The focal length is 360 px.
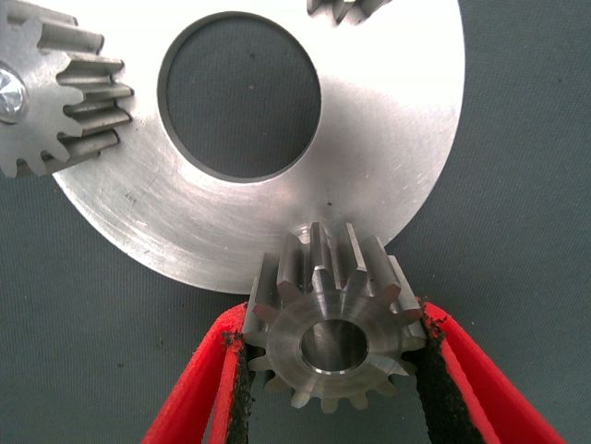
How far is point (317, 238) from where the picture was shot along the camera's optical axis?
0.303 ft

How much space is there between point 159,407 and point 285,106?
0.491 ft

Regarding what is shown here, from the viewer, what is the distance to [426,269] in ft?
0.459

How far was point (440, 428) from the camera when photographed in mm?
73

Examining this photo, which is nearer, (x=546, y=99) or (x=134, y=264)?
(x=546, y=99)

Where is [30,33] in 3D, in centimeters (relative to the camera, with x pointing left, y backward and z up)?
(6.3, -8.3, 4.6)

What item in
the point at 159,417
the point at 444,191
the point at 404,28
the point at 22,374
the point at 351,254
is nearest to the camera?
the point at 159,417

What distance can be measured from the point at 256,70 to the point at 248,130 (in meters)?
0.019

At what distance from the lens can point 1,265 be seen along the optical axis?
14.1cm

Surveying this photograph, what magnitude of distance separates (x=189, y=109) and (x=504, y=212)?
0.393 ft

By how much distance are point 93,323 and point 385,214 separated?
0.426 ft

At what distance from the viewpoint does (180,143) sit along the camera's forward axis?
12.2cm

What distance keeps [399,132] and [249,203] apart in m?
0.055

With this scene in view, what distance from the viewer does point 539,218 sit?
135mm

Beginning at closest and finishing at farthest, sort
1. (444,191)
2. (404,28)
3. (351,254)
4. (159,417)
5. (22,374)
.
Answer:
(159,417)
(351,254)
(404,28)
(444,191)
(22,374)

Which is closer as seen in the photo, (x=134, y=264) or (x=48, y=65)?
(x=48, y=65)

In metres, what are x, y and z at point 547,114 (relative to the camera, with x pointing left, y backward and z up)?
(-0.085, -0.121, 0.039)

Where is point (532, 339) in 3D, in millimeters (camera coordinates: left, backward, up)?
(-104, -155, -49)

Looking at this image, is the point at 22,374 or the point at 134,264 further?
the point at 22,374

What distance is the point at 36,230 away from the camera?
13.5 centimetres

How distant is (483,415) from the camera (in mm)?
61

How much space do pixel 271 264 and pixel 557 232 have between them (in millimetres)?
116

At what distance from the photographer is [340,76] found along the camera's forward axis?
0.359 ft
